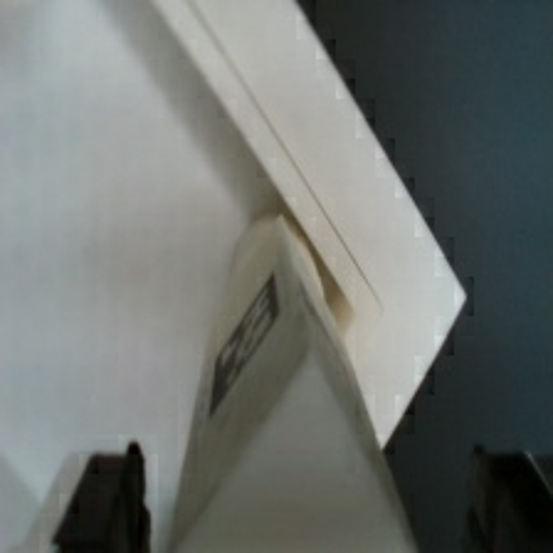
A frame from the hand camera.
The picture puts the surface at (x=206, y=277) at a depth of 15 cm.
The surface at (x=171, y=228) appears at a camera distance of 14 cm.
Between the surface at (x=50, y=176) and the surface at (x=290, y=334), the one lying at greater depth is the surface at (x=50, y=176).
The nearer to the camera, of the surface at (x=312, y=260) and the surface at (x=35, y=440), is the surface at (x=312, y=260).
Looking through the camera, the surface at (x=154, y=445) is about 16 cm away.
